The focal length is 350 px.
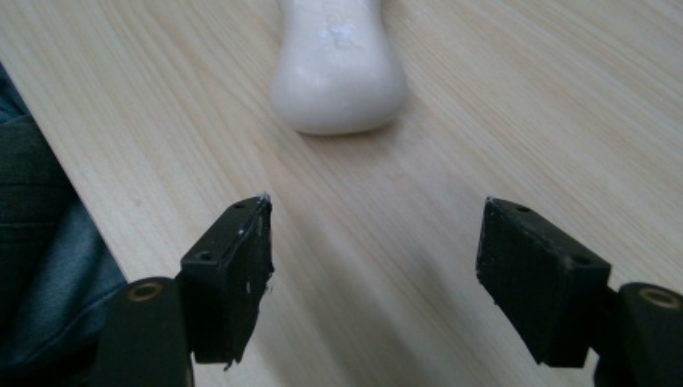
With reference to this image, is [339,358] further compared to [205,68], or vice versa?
[205,68]

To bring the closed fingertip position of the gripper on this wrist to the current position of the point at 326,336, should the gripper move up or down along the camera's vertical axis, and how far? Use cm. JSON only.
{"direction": "down", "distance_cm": 4.3}

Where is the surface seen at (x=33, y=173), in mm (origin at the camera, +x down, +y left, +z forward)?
(-12, 181, 205)

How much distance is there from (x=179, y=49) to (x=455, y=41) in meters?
0.128

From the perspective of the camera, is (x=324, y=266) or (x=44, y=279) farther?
(x=44, y=279)

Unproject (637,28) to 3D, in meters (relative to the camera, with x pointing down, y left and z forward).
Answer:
(-0.079, -0.141, 0.166)

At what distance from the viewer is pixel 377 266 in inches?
5.11

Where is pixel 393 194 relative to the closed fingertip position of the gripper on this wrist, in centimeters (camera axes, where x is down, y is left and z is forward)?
(-0.6, -1.2, 2.7)

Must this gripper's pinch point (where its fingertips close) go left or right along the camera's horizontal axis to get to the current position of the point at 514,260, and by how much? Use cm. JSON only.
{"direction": "right", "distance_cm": 3.1}

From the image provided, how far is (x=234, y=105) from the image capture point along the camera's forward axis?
151 mm

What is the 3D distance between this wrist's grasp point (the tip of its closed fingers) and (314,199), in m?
0.032

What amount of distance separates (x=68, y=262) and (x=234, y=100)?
0.515 ft

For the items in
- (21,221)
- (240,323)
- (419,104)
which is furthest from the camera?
(21,221)

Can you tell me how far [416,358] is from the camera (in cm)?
12.0

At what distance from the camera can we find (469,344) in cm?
12.2

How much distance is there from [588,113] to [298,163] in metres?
0.127

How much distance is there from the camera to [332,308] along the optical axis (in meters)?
0.125

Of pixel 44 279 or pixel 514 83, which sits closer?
pixel 514 83

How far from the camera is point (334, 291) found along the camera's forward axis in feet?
0.417

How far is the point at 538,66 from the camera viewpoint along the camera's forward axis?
0.521ft

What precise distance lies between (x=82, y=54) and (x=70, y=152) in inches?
1.97

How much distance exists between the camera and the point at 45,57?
159 millimetres

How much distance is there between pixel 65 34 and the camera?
16.3 cm

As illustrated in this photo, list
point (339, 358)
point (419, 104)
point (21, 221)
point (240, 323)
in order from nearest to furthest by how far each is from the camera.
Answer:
point (240, 323), point (339, 358), point (419, 104), point (21, 221)

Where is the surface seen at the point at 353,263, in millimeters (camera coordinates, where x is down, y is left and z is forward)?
(26, -5, 130)
